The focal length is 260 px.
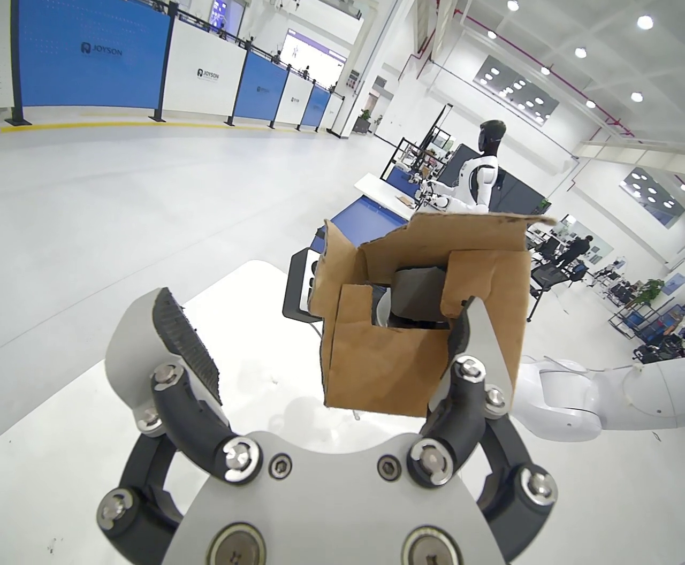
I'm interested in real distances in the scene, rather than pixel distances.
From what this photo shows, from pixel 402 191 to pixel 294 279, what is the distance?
111.57 inches

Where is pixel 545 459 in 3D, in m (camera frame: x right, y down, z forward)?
(1.577, 1.263, 1.769)

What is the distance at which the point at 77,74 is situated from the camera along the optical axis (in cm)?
200.6

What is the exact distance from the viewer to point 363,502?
0.05m

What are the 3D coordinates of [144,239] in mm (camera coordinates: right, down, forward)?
(-1131, -297, 1491)

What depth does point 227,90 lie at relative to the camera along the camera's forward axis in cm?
361.0

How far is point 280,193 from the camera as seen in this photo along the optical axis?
287.9cm

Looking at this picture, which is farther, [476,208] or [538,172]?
[538,172]

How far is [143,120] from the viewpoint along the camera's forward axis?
107.45 inches

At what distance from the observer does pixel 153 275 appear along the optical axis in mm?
1343

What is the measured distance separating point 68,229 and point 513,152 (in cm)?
834.0

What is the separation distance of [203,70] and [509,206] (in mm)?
5468

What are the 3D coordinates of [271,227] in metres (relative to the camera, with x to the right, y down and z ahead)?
(-0.548, -0.552, 2.260)

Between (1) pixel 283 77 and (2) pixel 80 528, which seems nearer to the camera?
(2) pixel 80 528

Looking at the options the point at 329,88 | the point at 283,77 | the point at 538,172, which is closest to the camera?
the point at 283,77

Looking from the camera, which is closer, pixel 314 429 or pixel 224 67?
pixel 314 429

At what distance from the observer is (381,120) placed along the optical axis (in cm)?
674.6

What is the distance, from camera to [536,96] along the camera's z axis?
219.63 inches

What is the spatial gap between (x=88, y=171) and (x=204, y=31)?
2.52 m

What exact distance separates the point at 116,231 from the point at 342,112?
617.9 cm

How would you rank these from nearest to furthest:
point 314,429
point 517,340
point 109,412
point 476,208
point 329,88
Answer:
point 517,340 < point 109,412 < point 314,429 < point 476,208 < point 329,88

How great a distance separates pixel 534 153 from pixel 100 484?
28.272ft

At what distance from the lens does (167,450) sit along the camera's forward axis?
0.246 ft
